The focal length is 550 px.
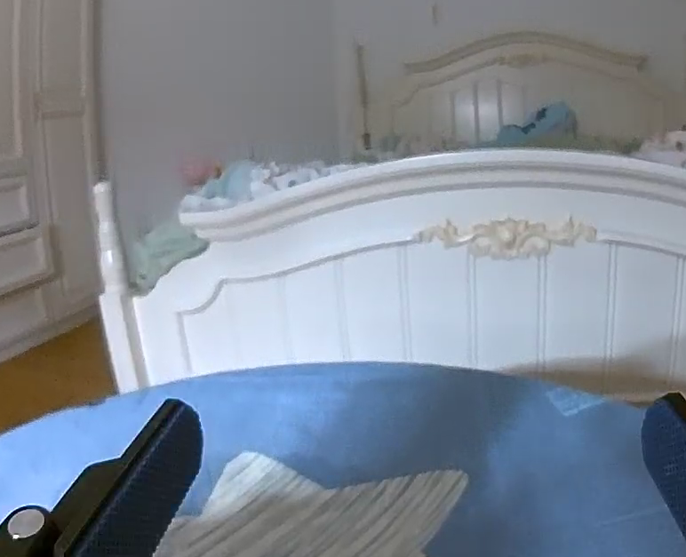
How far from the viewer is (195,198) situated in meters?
1.236

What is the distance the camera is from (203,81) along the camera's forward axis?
2760mm

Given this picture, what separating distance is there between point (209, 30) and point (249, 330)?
7.120 ft

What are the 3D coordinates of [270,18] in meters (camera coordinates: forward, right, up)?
(2.834, -0.441, 1.449)

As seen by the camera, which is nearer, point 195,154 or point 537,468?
point 537,468

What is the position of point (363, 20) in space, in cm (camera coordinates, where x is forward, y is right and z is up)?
(290.6, 8.8, 146.9)

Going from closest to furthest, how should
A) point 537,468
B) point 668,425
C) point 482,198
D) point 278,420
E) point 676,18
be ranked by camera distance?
point 668,425 < point 537,468 < point 278,420 < point 482,198 < point 676,18

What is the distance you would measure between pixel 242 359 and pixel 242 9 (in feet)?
7.521

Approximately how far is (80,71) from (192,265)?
1.819 metres

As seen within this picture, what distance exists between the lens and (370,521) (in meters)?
0.272

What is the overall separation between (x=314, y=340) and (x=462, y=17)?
2.322m

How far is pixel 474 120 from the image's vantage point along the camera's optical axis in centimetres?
279.0

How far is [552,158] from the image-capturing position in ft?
2.810

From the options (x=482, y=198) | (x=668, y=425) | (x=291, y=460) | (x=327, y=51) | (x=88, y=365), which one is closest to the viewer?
(x=668, y=425)

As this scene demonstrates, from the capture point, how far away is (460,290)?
3.292 ft

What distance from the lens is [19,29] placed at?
1.967 meters

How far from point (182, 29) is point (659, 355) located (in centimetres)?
271.5

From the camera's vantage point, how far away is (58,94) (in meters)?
2.253

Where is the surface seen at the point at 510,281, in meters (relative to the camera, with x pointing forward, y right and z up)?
(0.967, 0.303, -0.006)

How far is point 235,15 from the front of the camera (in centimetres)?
275.1

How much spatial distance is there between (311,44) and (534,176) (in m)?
2.431

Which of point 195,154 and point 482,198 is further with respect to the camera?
point 195,154

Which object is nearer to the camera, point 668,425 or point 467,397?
point 668,425
